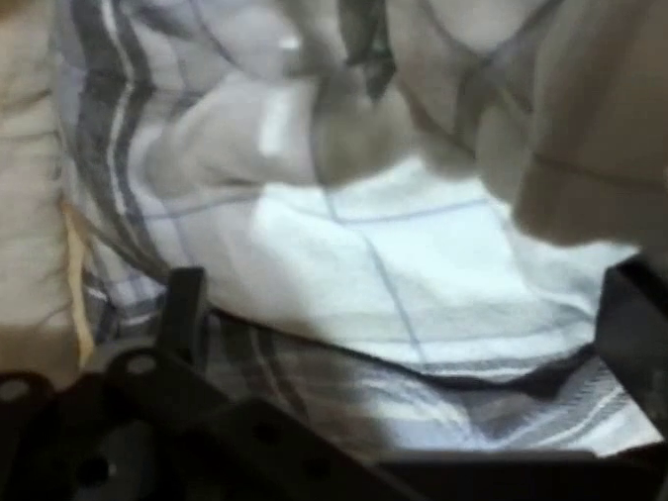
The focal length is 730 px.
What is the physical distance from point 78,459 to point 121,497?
1.0 cm

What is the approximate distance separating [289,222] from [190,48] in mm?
50

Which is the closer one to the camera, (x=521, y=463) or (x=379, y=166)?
(x=521, y=463)

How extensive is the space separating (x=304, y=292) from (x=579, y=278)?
6.2cm

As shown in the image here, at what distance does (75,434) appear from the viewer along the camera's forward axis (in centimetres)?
10.9

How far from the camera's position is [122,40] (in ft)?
0.575

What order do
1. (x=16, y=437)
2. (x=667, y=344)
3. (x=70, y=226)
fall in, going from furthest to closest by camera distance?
1. (x=70, y=226)
2. (x=667, y=344)
3. (x=16, y=437)

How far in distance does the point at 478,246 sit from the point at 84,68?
0.108 metres

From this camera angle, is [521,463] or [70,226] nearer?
[521,463]

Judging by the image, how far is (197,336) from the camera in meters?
0.131

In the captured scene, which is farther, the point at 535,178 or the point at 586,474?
the point at 535,178

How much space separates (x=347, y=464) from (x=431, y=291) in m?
0.094

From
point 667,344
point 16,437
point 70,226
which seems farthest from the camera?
point 70,226

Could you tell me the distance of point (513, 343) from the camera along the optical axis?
0.181 meters

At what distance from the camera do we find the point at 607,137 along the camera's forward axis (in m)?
0.138

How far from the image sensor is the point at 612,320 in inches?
6.41

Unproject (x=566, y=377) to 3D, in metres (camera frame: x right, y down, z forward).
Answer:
(0.056, 0.031, 0.184)

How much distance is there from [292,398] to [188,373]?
7.4 centimetres

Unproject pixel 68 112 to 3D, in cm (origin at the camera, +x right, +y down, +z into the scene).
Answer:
(-7.0, -3.7, 18.6)

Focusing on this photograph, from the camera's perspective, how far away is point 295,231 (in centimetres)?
17.6

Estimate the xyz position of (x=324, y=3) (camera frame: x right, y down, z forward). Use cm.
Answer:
(-0.3, -5.9, 17.1)

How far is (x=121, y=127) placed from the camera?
184 mm

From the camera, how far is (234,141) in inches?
6.81
